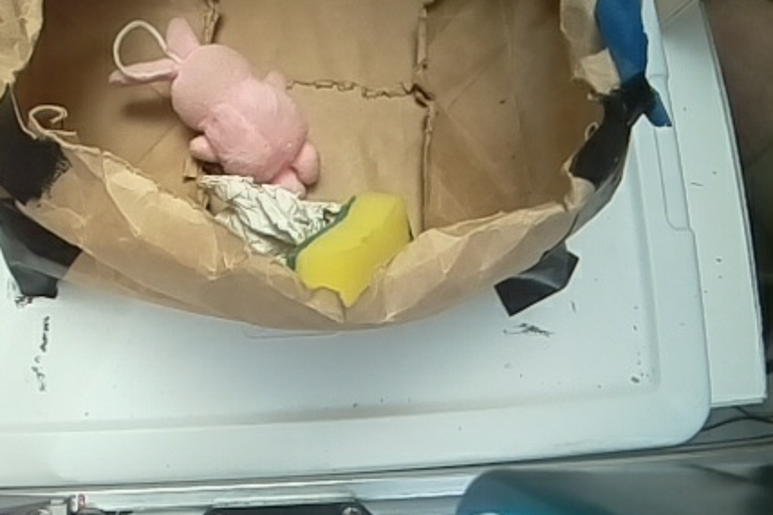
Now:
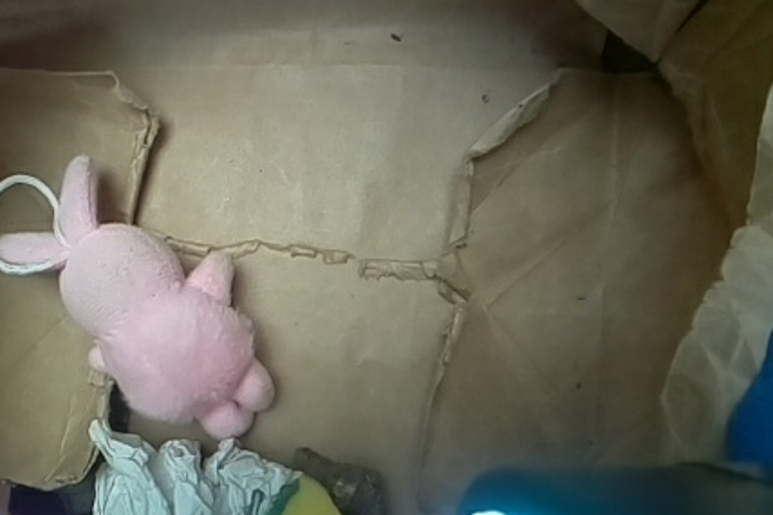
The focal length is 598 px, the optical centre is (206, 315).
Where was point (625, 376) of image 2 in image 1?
[541, 142]
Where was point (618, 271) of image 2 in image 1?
[521, 80]
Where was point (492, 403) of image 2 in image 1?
[462, 168]
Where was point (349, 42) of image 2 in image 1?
out of view
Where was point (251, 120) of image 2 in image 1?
[279, 9]
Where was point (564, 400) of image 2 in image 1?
[507, 164]
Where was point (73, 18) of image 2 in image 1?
out of view
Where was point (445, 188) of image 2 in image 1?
[407, 41]
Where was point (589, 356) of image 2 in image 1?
[516, 135]
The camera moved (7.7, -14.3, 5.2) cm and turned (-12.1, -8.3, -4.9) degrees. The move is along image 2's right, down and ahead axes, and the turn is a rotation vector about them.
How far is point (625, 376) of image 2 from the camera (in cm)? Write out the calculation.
Match in image 1: (541, 142)
Lens distortion: too large to triangulate
Estimated depth ≈ 18.3 cm
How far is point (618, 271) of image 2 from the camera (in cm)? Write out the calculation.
Match in image 1: (521, 80)
Lens distortion: too large to triangulate
Estimated depth ≈ 18.1 cm
